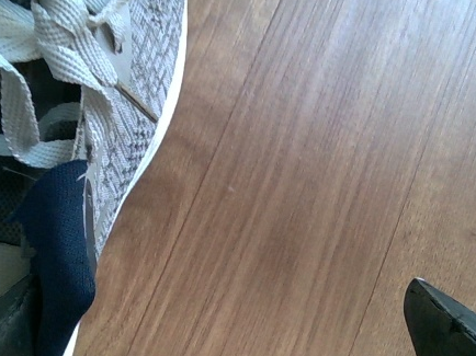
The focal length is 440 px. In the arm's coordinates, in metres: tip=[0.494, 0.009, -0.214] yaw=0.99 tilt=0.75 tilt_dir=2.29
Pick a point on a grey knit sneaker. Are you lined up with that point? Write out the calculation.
Grey knit sneaker: pixel (143, 29)
Spot straight below the gripper: (145, 282)
Offset right in the image ~ -0.016 m
Offset up in the image ~ 0.081 m
Image right, in the arm's axes = (cos(yaw), sin(yaw)) = (cos(0.99), sin(0.99)) = (0.549, 0.836)
Image up, in the arm's axes = (-sin(yaw), cos(yaw)) = (-0.836, 0.549)
Move = offset right * image right + offset up * image up = -0.016 * (0.549, 0.836) + 0.081 * (-0.836, 0.549) = (-0.076, 0.031) m
New position = tip + move = (0.494, 0.009) + (-0.076, 0.031) = (0.418, 0.040) m
Length of the move = sqrt((-0.076)**2 + 0.031**2) = 0.082 m
Lined up (within 0.02 m)? 0.082 >= 0.02, so no
